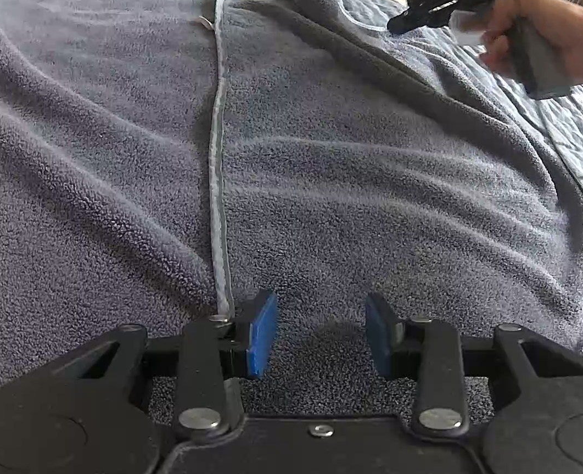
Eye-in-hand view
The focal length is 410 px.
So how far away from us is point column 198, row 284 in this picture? 16.0cm
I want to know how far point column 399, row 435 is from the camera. 6.0cm
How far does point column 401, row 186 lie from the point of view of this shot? 23.0cm
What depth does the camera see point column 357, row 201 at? 21.1cm
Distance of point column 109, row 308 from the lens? 14.6cm
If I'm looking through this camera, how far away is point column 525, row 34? 25.5cm
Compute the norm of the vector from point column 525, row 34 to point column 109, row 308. 33.1cm
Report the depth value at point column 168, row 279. 15.9cm
